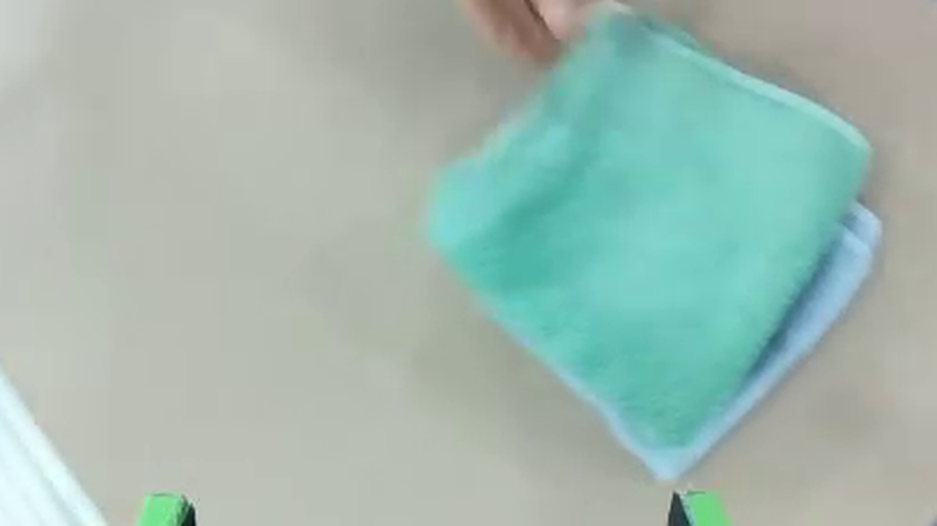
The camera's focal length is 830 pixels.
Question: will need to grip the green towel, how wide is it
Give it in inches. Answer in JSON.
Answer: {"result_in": 6.4}

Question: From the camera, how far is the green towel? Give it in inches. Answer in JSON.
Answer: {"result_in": 15.6}

